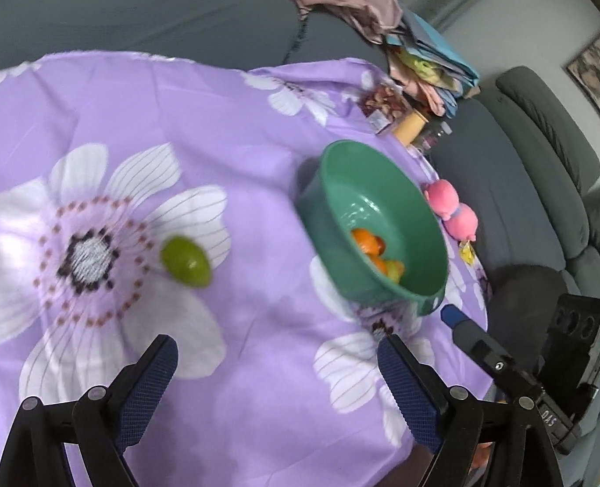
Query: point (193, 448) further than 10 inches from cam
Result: Nope.
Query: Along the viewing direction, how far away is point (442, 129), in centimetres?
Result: 67.1 centimetres, roughly.
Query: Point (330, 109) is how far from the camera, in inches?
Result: 20.4 inches or so.
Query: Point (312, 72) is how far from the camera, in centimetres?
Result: Maybe 49.7 centimetres.
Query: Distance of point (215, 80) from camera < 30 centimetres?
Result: Nope.
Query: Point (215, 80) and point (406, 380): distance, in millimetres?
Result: Just about 456 millimetres.
